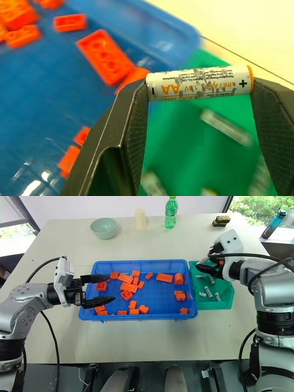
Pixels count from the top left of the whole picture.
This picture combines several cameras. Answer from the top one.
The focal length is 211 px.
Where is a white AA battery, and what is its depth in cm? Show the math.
Pixel: (199, 83)
Edges: (147, 87), (253, 79)
Apparent span = √((253 − 147)² + (87 − 79)²) = 106 px
Physical span ≈ 4.7 cm
Distance from the camera = focal length × physical span ÷ apparent span = 211 × 4.7 ÷ 106 = 9.4 cm
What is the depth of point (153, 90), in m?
0.094
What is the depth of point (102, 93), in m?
0.201
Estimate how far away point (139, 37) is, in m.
0.222
